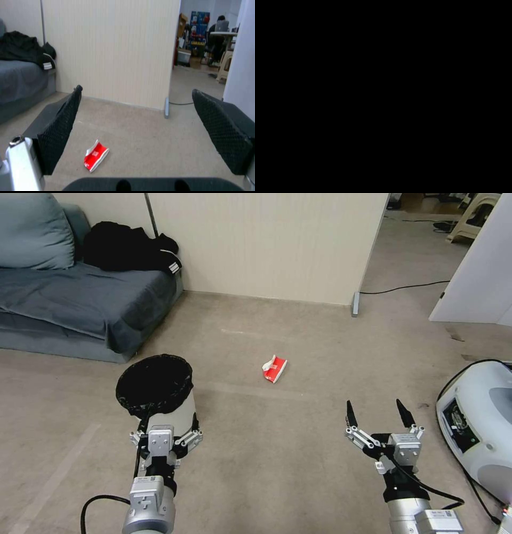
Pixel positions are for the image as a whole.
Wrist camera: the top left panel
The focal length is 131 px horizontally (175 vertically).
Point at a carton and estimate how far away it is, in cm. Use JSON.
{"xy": [96, 156], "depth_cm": 71.8}
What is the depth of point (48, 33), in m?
1.342
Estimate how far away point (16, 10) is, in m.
1.333
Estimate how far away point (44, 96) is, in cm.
130.1
